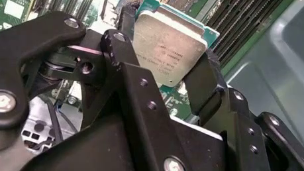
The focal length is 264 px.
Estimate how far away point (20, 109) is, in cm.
6.3
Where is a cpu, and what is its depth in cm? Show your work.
Location: (168, 45)
Opposite edges: (134, 27), (196, 62)
Size in pixels = √((196 - 134)² + (62 - 27)²) = 71 px
Actual size ≈ 4.2 cm
Distance from the camera = focal length · actual size / size in pixels = 264 · 4.2 / 71 = 15.6 cm
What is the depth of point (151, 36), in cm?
14.3
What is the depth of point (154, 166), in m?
0.061
